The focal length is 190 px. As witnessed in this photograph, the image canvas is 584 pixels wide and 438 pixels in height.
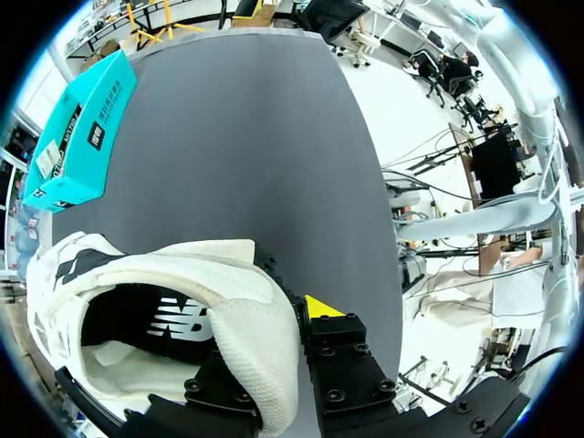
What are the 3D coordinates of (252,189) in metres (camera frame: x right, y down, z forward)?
(-0.074, -0.066, 0.363)

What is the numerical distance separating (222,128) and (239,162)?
0.100m

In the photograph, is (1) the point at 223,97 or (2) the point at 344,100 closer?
(1) the point at 223,97

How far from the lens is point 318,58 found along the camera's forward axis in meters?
0.470

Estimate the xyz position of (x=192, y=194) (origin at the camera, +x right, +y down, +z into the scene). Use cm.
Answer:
(-19.1, -5.6, 33.7)

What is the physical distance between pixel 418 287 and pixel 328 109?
0.998 metres

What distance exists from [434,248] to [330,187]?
5.186 ft

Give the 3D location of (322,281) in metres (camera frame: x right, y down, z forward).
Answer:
(0.063, 0.114, 0.365)

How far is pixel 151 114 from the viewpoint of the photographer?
0.334 m

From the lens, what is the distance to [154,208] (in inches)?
12.46

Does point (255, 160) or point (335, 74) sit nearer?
point (255, 160)

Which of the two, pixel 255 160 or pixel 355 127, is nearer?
pixel 255 160

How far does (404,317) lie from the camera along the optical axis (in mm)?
1239

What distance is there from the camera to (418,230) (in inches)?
30.28

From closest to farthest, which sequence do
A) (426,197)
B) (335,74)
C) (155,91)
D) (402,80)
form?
(155,91)
(335,74)
(426,197)
(402,80)

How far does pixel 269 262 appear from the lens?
13.26 inches

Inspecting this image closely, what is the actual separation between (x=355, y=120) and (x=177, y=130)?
0.446 meters

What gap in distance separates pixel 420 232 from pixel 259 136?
0.805 m

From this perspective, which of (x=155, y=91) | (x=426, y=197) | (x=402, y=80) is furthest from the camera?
(x=402, y=80)

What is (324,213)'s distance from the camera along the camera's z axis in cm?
38.5

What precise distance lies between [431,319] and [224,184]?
1.993m

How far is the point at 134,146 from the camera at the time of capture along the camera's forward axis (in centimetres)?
31.8

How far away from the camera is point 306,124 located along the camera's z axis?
0.409 metres
